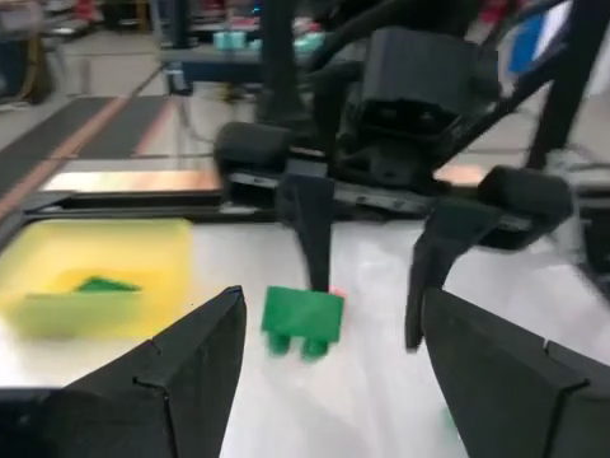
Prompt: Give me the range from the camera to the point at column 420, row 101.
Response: Its depth is about 17.3 centimetres.

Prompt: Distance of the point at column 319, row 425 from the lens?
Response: Looks like 33.3 centimetres.

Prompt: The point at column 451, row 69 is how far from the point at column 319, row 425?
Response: Looks like 28.2 centimetres.

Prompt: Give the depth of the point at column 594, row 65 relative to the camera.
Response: Maybe 48.2 centimetres.

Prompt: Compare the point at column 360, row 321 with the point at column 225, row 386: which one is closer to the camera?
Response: I'd say the point at column 225, row 386.

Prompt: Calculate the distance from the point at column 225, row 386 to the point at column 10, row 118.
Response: Looks like 398.1 centimetres.

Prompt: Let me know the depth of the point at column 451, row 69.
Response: Depth: 17.2 centimetres.

